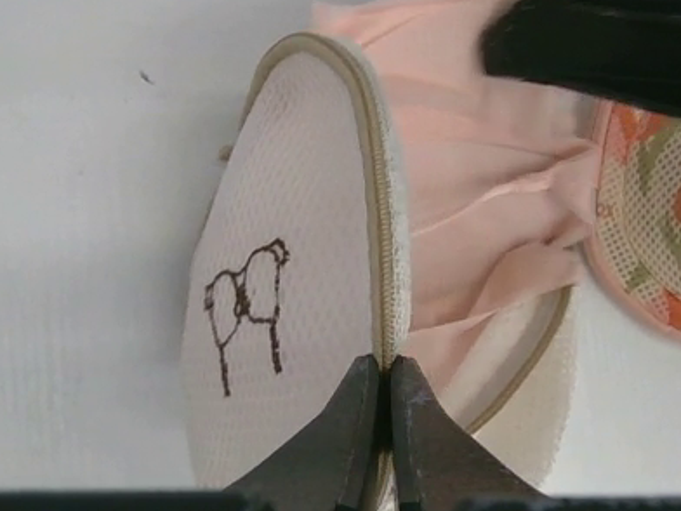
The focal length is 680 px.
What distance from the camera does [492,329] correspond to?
0.865ft

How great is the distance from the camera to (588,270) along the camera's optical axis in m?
0.331

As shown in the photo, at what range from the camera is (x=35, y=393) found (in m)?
0.293

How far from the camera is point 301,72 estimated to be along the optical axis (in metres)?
0.182

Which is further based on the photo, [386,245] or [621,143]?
[621,143]

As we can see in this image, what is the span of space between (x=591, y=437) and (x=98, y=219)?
9.93 inches

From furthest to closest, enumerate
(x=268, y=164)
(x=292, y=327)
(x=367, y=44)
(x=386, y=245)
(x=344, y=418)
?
(x=367, y=44)
(x=268, y=164)
(x=292, y=327)
(x=386, y=245)
(x=344, y=418)

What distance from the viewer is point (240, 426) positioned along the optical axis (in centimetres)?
17.7

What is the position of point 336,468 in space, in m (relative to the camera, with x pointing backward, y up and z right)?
(-0.085, -0.027, -0.001)

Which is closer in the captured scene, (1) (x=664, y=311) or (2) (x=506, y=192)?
(2) (x=506, y=192)

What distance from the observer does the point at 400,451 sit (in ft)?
0.303

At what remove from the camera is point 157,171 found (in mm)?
310

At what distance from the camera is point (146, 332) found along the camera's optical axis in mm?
302

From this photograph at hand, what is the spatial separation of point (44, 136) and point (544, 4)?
21.7 centimetres

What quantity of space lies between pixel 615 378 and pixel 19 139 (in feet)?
0.974

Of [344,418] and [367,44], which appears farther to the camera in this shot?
[367,44]

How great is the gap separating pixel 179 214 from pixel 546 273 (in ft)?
0.527

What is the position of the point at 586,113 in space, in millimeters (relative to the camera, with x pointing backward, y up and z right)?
(-334, 70, 123)

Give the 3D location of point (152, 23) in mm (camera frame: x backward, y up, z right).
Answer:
(-317, 103, -84)

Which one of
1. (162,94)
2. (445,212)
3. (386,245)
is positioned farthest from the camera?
(162,94)

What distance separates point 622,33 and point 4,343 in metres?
0.263

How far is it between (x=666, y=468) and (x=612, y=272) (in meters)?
0.106

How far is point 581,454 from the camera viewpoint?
32.3cm
